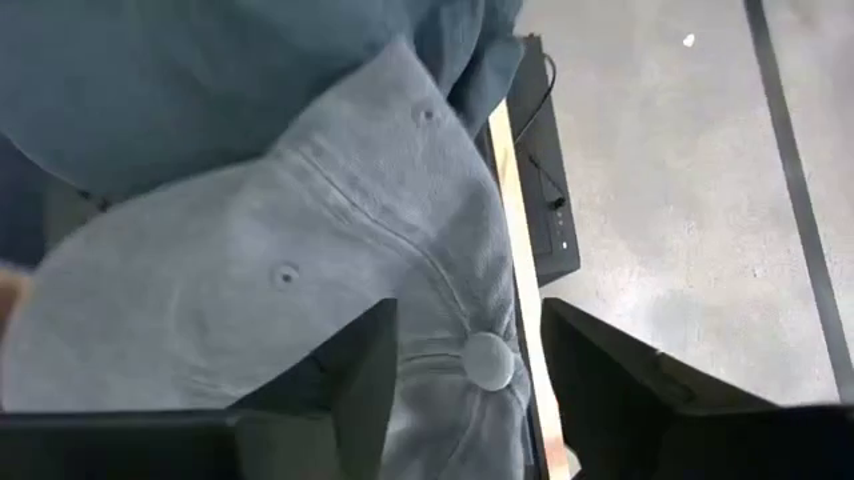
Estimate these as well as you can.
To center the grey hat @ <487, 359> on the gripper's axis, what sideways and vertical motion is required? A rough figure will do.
Move 0.00 metres to the right and 0.02 metres down to align with the grey hat @ <487, 359>.
